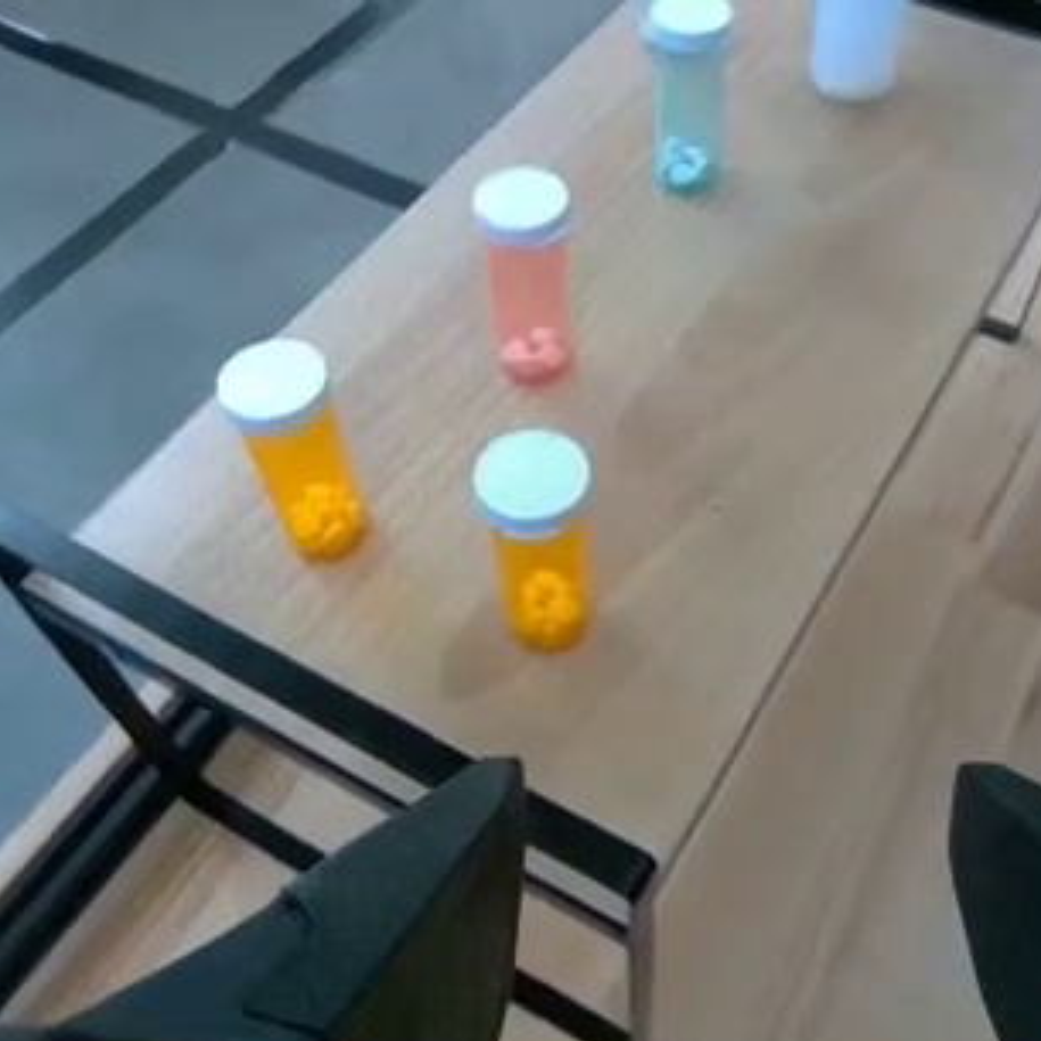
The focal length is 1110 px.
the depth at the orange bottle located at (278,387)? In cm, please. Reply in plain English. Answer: Relative to the camera, the orange bottle located at (278,387) sits at a depth of 26.5 cm.
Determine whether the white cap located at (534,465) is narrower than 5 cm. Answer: Yes.
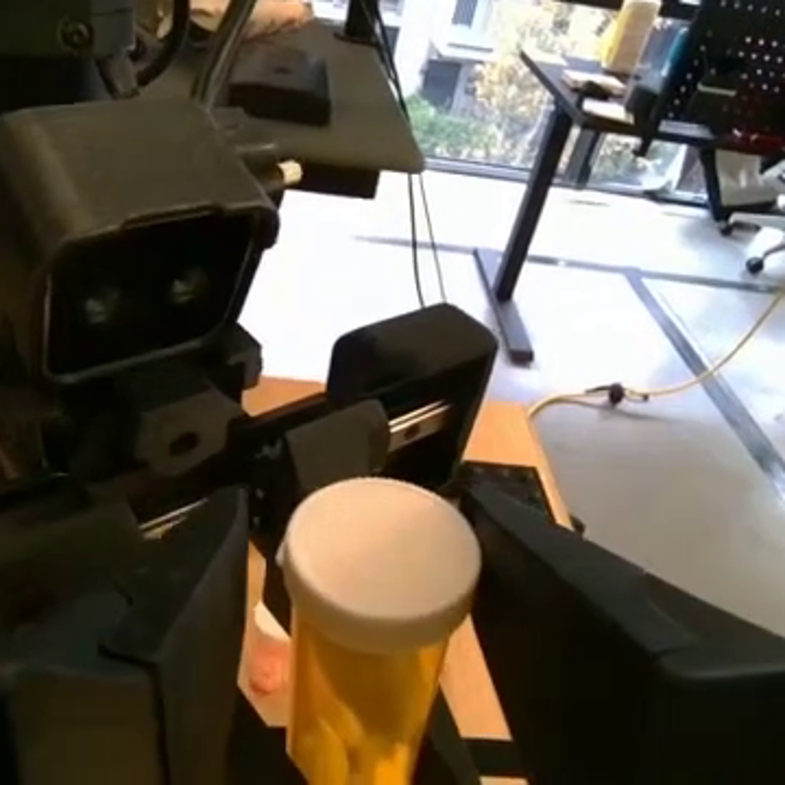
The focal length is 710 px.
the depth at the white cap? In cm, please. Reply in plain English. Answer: Relative to the camera, the white cap sits at a depth of 9.4 cm.
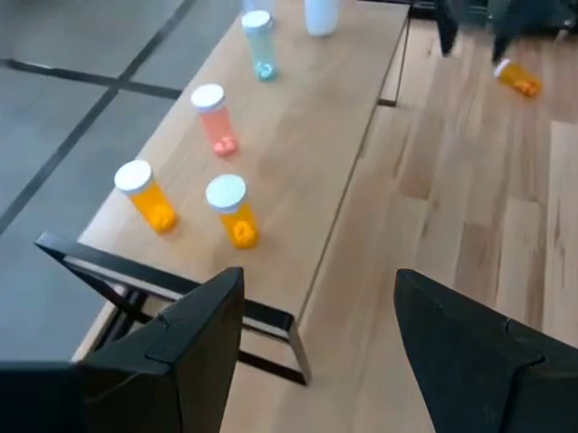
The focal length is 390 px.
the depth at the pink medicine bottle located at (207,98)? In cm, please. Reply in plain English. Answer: Relative to the camera, the pink medicine bottle located at (207,98) sits at a depth of 30.5 cm.
